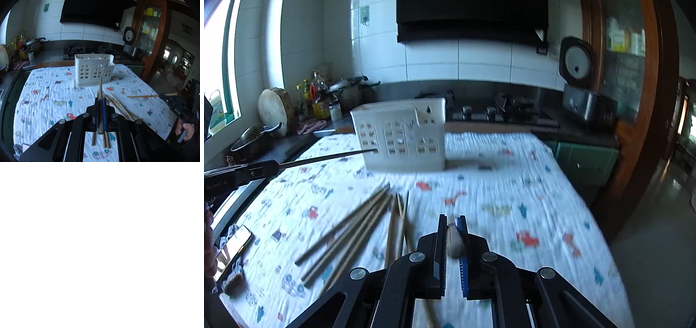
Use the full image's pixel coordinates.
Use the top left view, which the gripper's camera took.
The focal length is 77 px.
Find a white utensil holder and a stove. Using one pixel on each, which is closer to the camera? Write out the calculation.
White utensil holder: at (94, 71), depth: about 34.2 cm
Stove: at (77, 49), depth: about 80.6 cm
Depths: 34.2 < 80.6
Closer to the camera: white utensil holder
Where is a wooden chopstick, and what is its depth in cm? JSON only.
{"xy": [100, 90], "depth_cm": 15.8}
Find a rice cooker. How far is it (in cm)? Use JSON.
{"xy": [132, 49], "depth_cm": 99.4}
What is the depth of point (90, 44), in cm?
108.7
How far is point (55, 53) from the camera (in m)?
0.74
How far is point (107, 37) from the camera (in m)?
1.14
